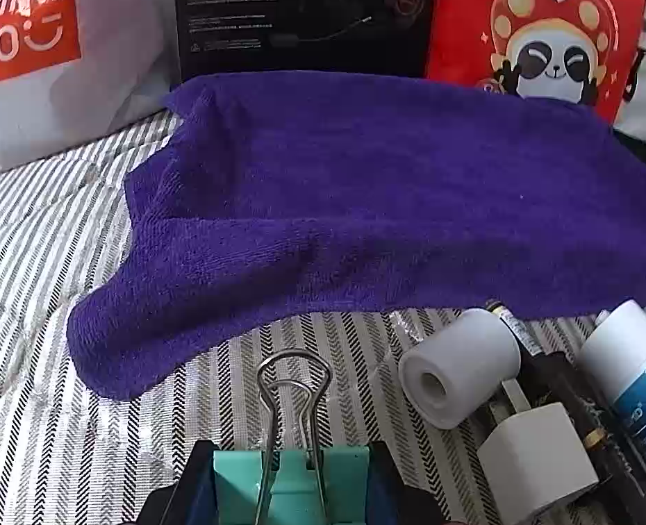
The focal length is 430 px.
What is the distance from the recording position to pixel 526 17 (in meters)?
0.302

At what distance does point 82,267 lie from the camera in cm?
18.0

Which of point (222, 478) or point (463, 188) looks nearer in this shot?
point (222, 478)

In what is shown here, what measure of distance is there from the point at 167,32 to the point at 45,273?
0.229 m

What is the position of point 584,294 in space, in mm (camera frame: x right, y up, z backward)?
(118, -9, -167)

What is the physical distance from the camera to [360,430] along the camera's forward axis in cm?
12.7

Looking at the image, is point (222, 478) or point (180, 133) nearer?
point (222, 478)

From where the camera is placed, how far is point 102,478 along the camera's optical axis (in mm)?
106

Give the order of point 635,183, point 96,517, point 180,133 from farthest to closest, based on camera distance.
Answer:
point 635,183
point 180,133
point 96,517

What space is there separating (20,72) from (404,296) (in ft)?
0.891

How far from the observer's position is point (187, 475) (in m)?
0.088

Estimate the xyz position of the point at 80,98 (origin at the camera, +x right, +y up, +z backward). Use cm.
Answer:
(-16.7, 12.6, -25.4)

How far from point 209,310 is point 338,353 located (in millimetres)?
48

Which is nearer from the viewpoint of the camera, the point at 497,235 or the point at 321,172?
the point at 497,235

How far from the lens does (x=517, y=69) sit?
329 millimetres

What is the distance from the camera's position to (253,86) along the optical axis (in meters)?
0.287

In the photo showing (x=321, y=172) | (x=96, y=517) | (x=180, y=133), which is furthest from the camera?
(x=321, y=172)

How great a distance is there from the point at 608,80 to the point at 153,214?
1.482 feet

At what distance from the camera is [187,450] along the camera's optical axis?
0.117 metres

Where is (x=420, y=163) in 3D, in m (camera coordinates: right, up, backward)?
(0.062, 0.064, -0.262)

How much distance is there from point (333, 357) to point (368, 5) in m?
0.294

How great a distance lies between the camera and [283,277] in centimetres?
14.3
